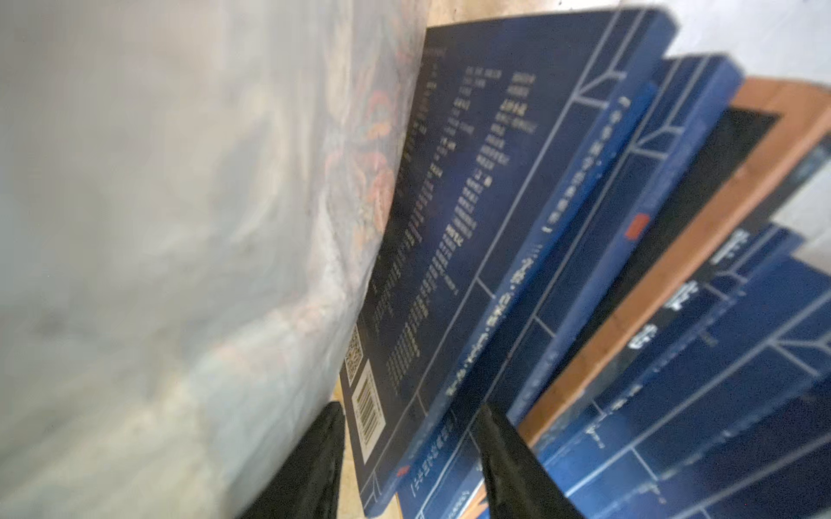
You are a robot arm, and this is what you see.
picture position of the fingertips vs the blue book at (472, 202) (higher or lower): Lower.
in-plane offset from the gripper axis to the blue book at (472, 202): 0.7 inches to the right, then 2.4 inches up.
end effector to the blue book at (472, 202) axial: 1.0 inches.
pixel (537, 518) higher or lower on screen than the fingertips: Lower.
